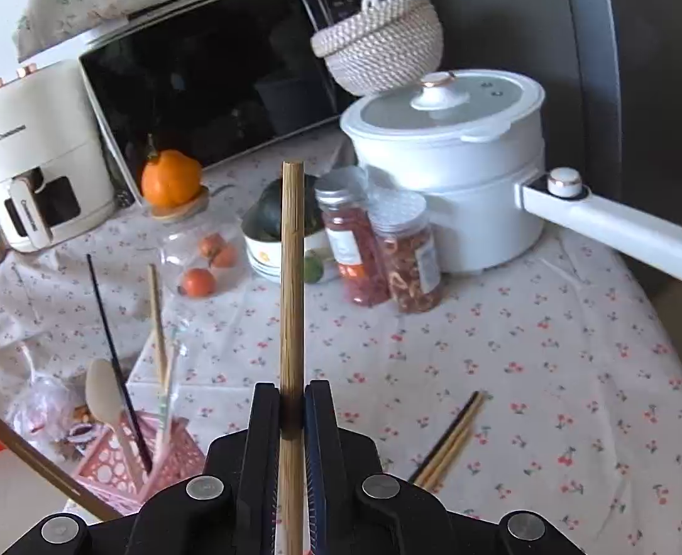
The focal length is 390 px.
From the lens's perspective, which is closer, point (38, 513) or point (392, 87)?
point (392, 87)

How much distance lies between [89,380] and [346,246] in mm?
284

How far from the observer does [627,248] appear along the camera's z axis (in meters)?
0.364

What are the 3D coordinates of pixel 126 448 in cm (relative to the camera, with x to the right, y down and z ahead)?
(-17.0, 14.0, 32.9)

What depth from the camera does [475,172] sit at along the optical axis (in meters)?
0.436

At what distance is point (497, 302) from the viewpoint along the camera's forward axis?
481 mm

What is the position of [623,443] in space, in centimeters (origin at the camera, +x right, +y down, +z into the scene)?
(23.1, 13.3, 30.8)

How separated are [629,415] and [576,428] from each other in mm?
51

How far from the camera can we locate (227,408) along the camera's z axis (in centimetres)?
45.0

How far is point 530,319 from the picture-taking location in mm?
449

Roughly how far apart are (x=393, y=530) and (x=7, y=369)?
90.7 cm

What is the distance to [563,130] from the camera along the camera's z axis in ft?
2.106

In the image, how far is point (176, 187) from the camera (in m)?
0.549

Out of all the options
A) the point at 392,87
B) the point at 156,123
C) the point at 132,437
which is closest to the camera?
the point at 132,437

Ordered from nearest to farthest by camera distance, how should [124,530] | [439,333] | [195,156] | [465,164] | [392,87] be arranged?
[124,530] < [465,164] < [439,333] < [392,87] < [195,156]

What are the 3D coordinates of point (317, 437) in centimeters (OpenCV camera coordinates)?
(-0.5, 3.4, 9.5)

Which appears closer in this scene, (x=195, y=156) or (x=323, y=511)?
(x=323, y=511)

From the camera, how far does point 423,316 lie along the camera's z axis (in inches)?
19.43

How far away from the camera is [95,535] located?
0.214 ft

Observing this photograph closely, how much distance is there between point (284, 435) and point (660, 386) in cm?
37.7

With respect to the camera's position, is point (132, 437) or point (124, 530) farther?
point (132, 437)

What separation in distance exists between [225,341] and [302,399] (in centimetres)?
43.4

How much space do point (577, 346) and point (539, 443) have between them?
115 millimetres
